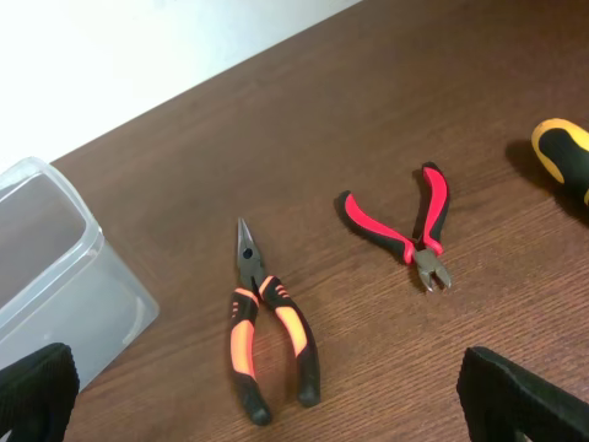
distance from camera to pixel column 469, row 198 (cm)? No need to be exact. Number only.
29

distance from camera to pixel column 96, row 317 (cm)? No need to be exact. Number only.
25

distance from camera to pixel column 525, row 136 (cm)? No need to be exact. Number only.
31

distance from camera to pixel column 544, row 222 (cm)? No need to be exact. Number only.
26

distance from camera to pixel column 146, row 366 (cm)? No need to be exact. Number only.
27

